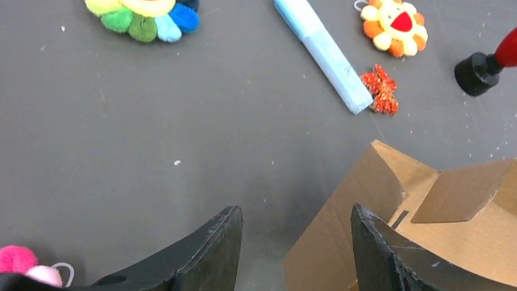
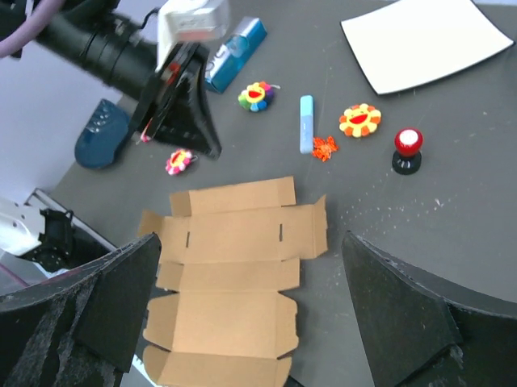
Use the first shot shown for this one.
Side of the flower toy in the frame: left.
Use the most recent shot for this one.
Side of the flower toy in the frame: right.
